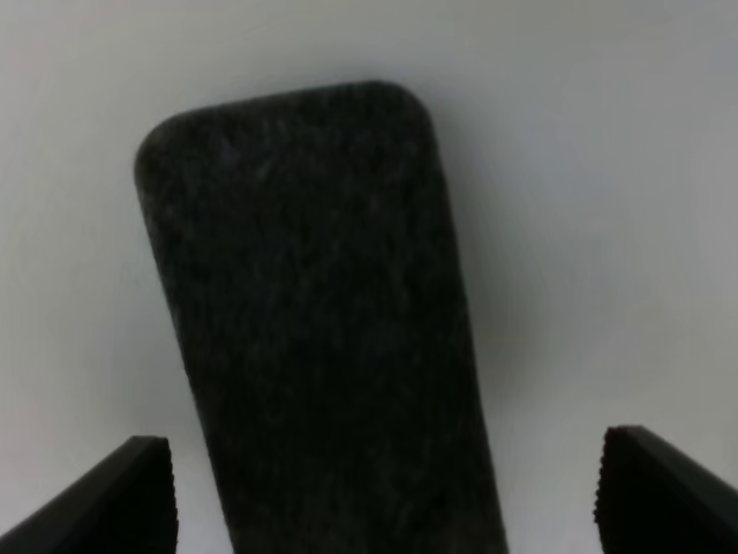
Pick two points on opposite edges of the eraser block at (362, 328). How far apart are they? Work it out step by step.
Real size ~ 4.7 cm
Edge pixels: (183, 361), (467, 310)
Size in pixels = sqrt((467 - 183)**2 + (361 - 310)**2) = 289 px
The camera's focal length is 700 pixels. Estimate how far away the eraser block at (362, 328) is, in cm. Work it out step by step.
Distance = focal length * real size / size in pixels = 700 * 4.7 / 289 = 11.4 cm
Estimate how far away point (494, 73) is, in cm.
12.1
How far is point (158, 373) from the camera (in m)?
0.123
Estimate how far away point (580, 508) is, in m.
0.149
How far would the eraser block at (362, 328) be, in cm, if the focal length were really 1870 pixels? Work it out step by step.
Distance = focal length * real size / size in pixels = 1870 * 4.7 / 289 = 30.4 cm
